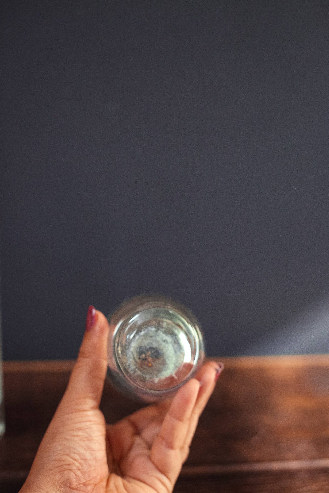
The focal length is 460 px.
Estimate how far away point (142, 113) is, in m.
0.42
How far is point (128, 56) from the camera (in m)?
0.41
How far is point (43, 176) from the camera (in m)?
0.42
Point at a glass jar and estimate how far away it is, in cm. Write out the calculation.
Position in the image: (153, 347)
Opposite edges: (142, 401), (164, 296)
Size in pixels = √((164 − 142)² + (401 − 296)²) = 107 px
Physical size ≈ 7.2 cm
Distance from the camera = focal length × physical size ÷ size in pixels = 460 × 7.2 ÷ 107 = 31.0 cm
